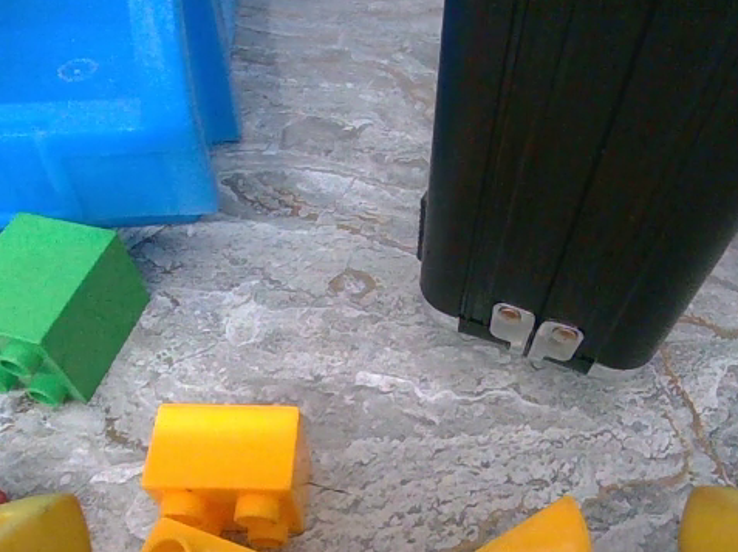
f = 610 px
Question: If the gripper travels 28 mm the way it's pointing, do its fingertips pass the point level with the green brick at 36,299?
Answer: no

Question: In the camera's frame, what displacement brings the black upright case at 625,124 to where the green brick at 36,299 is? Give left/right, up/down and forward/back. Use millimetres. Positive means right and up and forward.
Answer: [-128, -30, +52]

